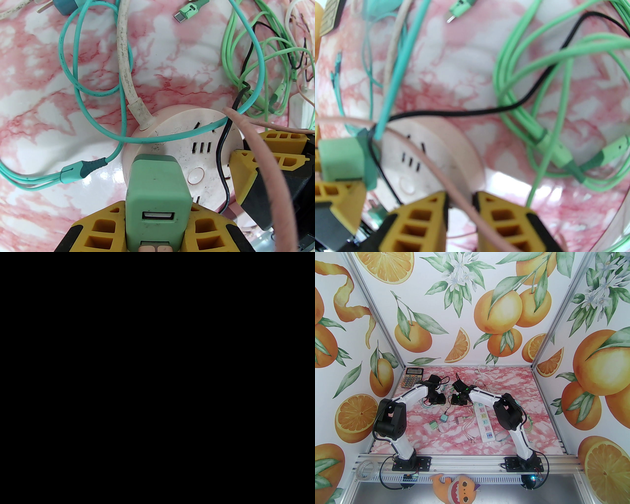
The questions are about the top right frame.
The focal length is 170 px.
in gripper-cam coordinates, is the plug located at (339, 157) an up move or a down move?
up
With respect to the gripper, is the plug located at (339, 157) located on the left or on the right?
left
